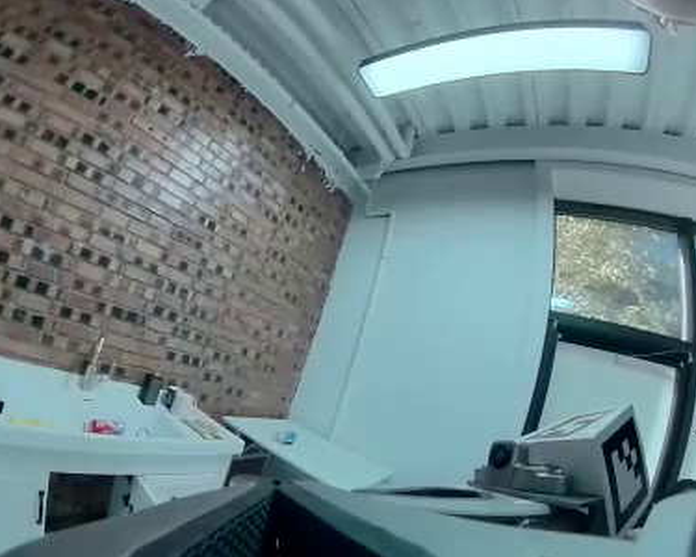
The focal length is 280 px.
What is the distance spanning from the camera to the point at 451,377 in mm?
1451

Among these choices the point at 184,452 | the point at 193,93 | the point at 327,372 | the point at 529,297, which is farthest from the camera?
the point at 327,372

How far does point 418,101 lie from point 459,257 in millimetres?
1073

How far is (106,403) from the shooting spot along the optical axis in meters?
0.73

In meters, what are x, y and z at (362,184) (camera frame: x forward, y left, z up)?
(2.169, -0.122, 0.701)

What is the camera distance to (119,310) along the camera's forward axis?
2.944 ft

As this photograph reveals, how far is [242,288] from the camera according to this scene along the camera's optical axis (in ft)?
4.75

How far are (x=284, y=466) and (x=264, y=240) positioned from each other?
141.6 cm

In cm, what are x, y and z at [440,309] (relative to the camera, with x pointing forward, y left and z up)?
(165.9, -54.1, -16.5)

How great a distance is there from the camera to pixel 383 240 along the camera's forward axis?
2.08 meters

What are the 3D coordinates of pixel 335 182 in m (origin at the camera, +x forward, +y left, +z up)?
(2.157, 0.082, 0.720)

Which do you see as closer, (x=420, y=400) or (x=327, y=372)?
(x=420, y=400)

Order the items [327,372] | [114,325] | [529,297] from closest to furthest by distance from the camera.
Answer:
[114,325] → [529,297] → [327,372]

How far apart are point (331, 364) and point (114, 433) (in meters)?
1.37

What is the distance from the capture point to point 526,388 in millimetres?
1263

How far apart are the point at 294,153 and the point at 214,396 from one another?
5.114ft

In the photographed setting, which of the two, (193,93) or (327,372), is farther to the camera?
(327,372)

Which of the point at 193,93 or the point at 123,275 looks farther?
the point at 193,93

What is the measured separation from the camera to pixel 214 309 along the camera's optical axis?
4.271ft

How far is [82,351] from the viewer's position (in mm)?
751

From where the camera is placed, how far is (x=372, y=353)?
1.72m

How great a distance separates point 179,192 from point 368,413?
155.2 cm

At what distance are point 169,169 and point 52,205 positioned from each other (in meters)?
0.52
